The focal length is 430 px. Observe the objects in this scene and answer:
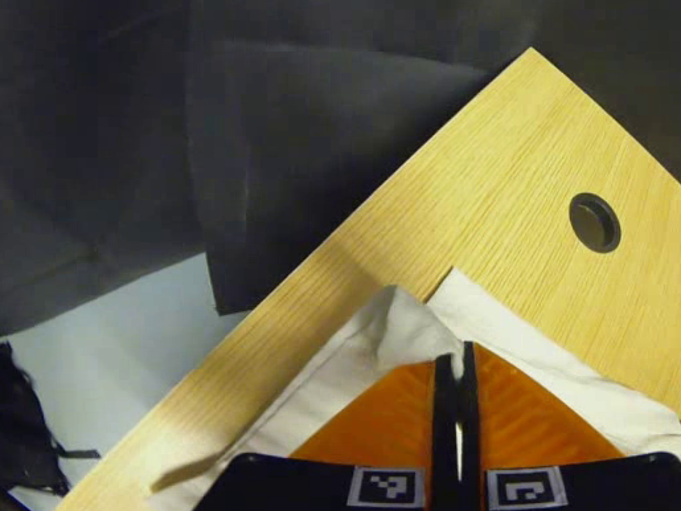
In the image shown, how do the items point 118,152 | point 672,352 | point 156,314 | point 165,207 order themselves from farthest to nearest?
point 156,314 → point 165,207 → point 118,152 → point 672,352

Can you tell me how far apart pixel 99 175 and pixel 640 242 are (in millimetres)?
612

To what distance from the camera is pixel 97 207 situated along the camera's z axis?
54.4cm

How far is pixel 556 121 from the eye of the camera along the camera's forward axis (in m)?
0.311

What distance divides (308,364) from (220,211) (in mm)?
434

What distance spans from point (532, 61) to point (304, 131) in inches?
10.08

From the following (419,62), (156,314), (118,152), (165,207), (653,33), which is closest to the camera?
(653,33)

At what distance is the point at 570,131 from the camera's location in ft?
1.019

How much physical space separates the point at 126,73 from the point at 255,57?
0.455ft

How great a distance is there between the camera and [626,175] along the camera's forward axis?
312mm

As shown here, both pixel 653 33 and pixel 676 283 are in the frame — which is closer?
pixel 653 33

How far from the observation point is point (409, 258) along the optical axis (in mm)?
253

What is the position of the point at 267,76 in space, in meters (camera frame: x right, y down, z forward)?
(-0.080, -0.191, 0.377)

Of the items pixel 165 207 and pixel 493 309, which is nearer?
pixel 493 309

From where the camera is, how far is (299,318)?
0.228 meters

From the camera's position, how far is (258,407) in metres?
0.206

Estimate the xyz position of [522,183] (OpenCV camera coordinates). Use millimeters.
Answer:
(135, -59, 289)

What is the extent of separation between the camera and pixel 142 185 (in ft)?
1.822

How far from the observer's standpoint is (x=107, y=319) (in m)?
0.848

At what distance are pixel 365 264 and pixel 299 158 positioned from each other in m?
0.289

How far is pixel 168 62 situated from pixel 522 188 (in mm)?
359

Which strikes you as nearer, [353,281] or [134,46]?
[353,281]

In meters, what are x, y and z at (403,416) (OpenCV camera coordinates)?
(0.014, 0.048, 0.103)
